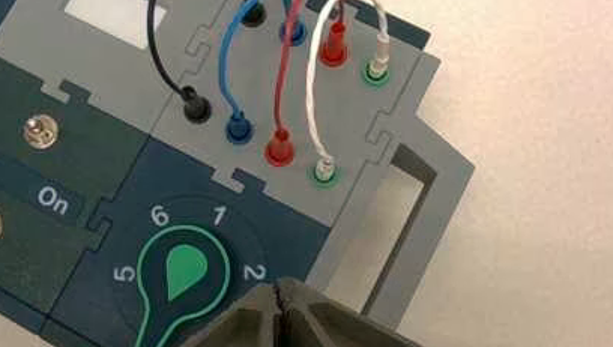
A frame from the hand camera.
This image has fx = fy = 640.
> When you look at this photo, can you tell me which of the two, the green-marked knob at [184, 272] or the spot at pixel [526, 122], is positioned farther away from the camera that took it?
Between the green-marked knob at [184, 272] and the spot at pixel [526, 122], the object deeper in the scene is the spot at pixel [526, 122].
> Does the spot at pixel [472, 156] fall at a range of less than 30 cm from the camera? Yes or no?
No
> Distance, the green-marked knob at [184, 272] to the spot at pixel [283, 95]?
Measured point to point, the green-marked knob at [184, 272] and the spot at pixel [283, 95] are 9.9 cm apart.
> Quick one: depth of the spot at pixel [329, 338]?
From the viewpoint of this photo, the spot at pixel [329, 338] is 10.3 cm away.
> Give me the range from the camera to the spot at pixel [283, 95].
From the lens, the spot at pixel [283, 95] is about 31.2 cm away.
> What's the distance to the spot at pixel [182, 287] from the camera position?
From where the picture was taken, the spot at pixel [182, 287] is about 27.1 cm away.
